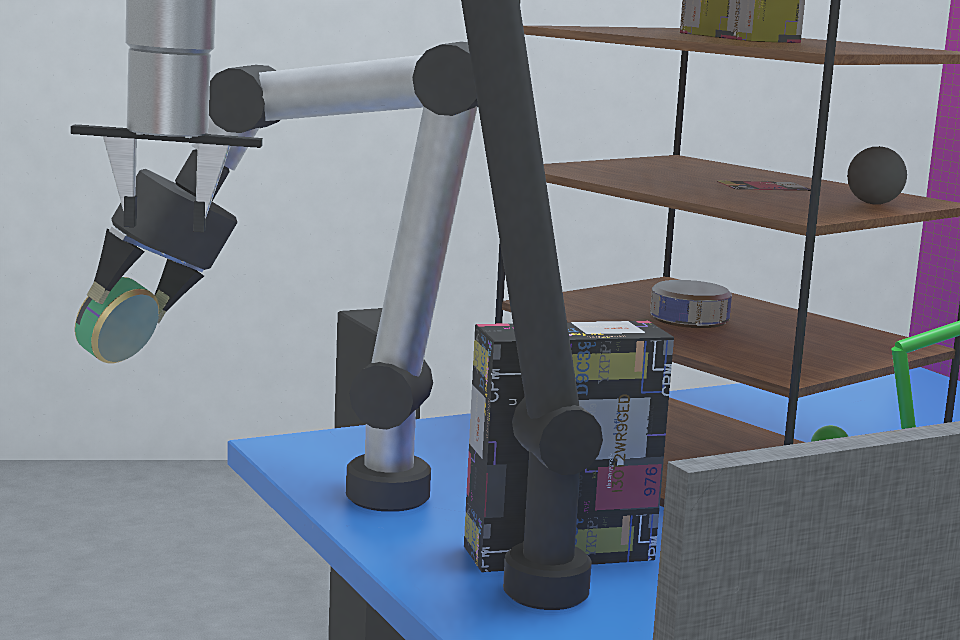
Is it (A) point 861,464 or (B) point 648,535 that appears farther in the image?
(B) point 648,535

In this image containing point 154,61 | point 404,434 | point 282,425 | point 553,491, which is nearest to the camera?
point 154,61

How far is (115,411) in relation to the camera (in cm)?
414.3

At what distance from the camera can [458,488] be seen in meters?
1.467

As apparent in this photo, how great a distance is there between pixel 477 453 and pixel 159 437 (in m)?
3.062

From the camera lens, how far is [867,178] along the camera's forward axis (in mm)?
1393

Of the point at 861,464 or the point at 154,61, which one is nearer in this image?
the point at 861,464

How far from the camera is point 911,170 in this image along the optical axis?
14.164 ft

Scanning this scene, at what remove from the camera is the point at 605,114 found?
414.1cm

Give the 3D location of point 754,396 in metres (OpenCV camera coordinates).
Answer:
(0.351, 0.098, 1.847)

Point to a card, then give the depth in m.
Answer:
[764, 185], 1.508 m

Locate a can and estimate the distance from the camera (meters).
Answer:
(117,322), 1.434 meters

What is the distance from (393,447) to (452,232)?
2790 millimetres

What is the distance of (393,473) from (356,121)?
2748 mm

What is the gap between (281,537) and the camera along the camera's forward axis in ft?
12.080

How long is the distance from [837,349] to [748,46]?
0.337 metres

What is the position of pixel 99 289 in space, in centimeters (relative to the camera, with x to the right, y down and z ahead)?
(-37.2, -3.0, 141.3)

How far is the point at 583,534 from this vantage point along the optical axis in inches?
50.59

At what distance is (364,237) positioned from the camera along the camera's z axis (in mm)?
4126
